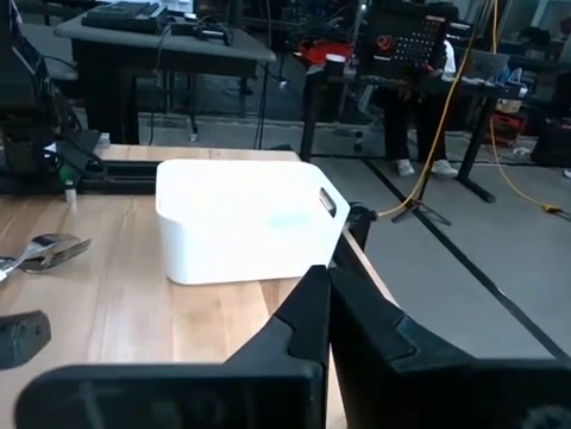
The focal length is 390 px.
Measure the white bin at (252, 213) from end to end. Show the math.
Real size: about 17.9 cm
Edges: (159, 222), (344, 222)
Apparent size = 344 - 159 = 185 px
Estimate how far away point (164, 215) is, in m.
0.345
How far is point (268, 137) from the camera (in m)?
3.394
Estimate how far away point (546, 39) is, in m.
4.211
